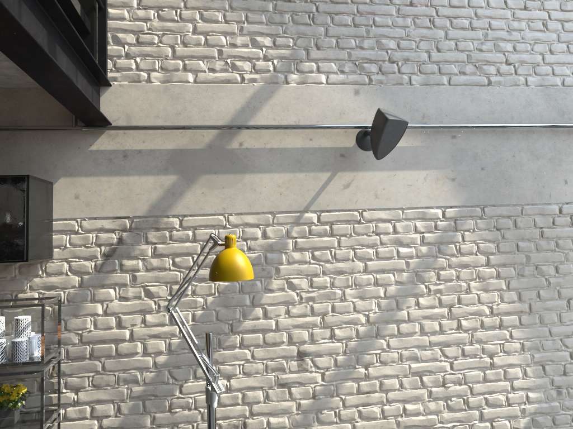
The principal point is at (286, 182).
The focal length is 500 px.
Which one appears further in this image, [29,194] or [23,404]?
[23,404]

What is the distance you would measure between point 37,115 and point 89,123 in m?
0.30

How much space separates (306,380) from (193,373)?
651 millimetres

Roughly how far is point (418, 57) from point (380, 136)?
2.46 ft

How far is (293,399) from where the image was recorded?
2.86 m

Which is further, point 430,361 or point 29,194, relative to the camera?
point 430,361

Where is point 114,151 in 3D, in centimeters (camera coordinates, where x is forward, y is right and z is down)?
(285, -99, -18)

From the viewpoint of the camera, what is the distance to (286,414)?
2.85 meters

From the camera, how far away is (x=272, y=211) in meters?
2.95

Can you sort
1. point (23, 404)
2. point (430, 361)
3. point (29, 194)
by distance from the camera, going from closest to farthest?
point (29, 194) < point (23, 404) < point (430, 361)

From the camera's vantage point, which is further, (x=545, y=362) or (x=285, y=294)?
(x=545, y=362)

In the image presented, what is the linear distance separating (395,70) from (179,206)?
1601mm

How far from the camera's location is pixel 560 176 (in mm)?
3267

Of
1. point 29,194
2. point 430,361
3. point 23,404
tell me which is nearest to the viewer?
point 29,194

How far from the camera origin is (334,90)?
10.1 feet

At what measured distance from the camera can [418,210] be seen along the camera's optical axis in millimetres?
3094

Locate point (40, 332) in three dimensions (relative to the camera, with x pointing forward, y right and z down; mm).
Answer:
(2671, -1329, 812)

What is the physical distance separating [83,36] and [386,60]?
1.82 m

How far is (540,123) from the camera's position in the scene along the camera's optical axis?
3286 mm

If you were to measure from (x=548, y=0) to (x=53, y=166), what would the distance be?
3.37m

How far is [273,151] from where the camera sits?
9.81 feet

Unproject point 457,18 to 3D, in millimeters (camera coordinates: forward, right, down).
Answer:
(3276, 1131, -1088)

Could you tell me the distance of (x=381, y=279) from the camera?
301cm
